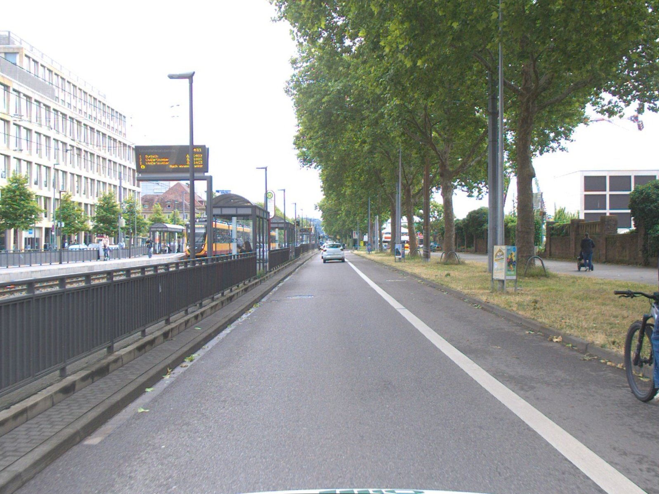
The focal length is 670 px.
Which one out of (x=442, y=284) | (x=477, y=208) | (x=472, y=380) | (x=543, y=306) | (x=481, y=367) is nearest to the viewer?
(x=472, y=380)

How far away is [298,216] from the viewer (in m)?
66.7

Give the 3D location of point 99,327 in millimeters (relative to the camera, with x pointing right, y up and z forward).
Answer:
(-2561, -849, 7433)

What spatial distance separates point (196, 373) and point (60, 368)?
6.16 feet

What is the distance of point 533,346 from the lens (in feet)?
31.7

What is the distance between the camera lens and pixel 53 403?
5849 mm

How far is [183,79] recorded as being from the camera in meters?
13.9

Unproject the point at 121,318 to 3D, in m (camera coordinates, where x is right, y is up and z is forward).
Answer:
(-2.58, -0.84, 8.27)

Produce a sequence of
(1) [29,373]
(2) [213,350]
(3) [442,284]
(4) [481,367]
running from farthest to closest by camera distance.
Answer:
(3) [442,284] > (2) [213,350] > (4) [481,367] > (1) [29,373]

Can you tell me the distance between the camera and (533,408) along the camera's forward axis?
6166mm

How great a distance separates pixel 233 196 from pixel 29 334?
18755mm

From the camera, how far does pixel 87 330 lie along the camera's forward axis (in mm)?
7149

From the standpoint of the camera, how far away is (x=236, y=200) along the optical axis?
28.3m

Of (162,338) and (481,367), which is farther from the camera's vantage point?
(162,338)

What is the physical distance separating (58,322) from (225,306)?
9.06 metres

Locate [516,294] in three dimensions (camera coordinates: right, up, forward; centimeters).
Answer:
(466, -113, 1655)

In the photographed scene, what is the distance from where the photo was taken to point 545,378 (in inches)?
291

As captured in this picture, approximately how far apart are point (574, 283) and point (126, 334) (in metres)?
15.0

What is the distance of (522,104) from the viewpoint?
24.0 metres

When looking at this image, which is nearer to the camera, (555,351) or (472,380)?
(472,380)

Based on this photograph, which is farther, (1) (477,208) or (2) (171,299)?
(1) (477,208)

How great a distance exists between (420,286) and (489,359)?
12948mm

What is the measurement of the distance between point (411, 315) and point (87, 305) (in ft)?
26.0
